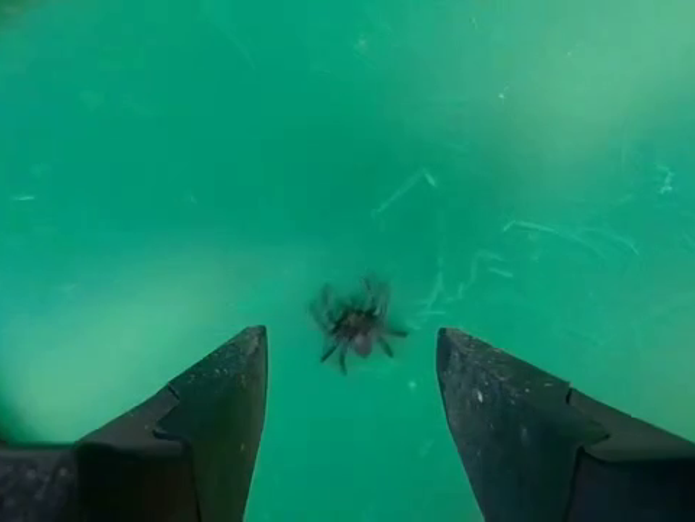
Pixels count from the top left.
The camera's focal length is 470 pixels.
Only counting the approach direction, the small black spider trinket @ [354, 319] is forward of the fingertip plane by 1.7 inches.
